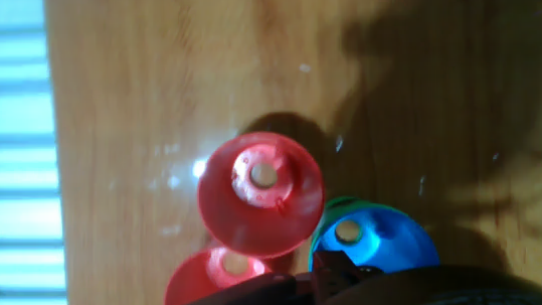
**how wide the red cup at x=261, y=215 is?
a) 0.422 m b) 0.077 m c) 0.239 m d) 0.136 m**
b)

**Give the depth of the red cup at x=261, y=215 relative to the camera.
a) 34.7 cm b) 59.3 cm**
a)

